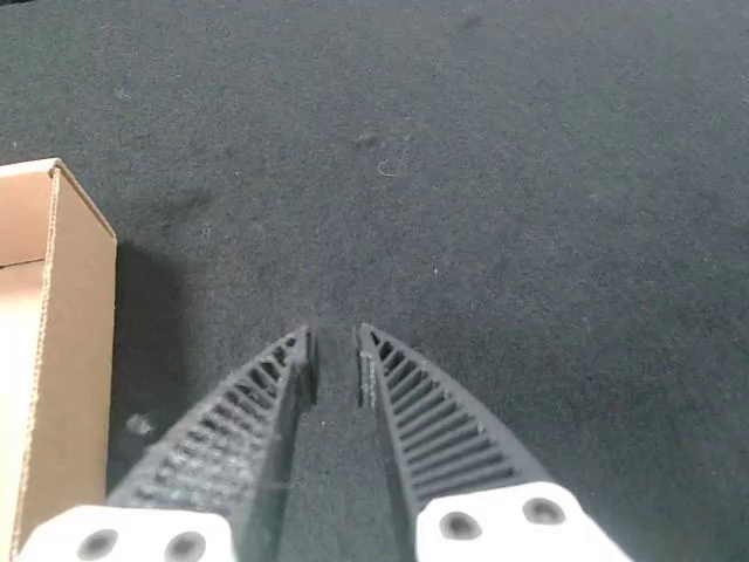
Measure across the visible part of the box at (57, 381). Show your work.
Real size ≈ 12.1 cm
Edge pixels: (57, 159), (57, 513)
Size in pixels = 513 - 159 = 354 px
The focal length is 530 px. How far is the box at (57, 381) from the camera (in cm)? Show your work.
Distance from the camera = focal length * real size / size in pixels = 530 * 12.1 / 354 = 18.1 cm
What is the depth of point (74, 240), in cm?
19.5
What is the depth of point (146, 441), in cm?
19.2
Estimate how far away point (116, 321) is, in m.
0.220
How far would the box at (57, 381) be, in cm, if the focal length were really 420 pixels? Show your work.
Distance from the camera = focal length * real size / size in pixels = 420 * 12.1 / 354 = 14.4 cm
